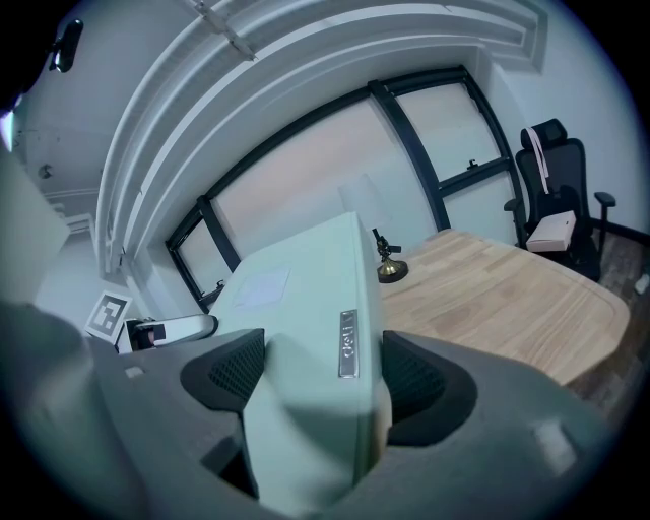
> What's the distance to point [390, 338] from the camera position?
7.2 cm
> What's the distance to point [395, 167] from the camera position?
91.9 cm
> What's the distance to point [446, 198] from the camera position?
89.1 cm
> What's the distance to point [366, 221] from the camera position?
46.1 cm
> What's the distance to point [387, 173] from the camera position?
94.3 cm
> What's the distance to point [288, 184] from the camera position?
108.4 cm
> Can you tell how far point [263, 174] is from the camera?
109.1 cm
